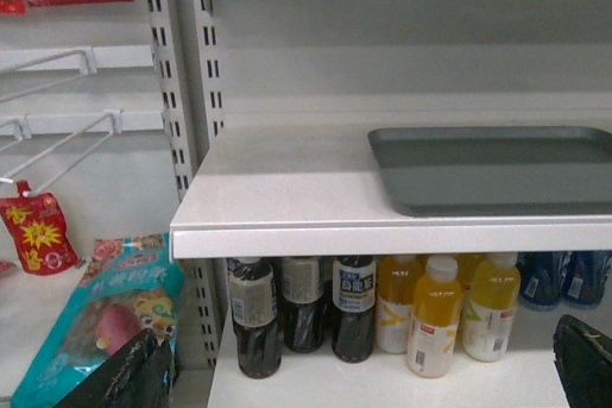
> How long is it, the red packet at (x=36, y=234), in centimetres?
I make the red packet at (x=36, y=234) about 17.1 centimetres.
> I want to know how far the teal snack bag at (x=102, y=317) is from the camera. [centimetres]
Looks like 67.9 centimetres.
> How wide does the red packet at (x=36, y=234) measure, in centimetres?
That'd be about 9.4 centimetres.
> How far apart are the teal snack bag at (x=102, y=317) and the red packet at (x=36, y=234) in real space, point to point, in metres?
Roughly 0.254 metres in a straight line.
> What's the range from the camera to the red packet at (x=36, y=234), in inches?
Maybe 32.3 inches.
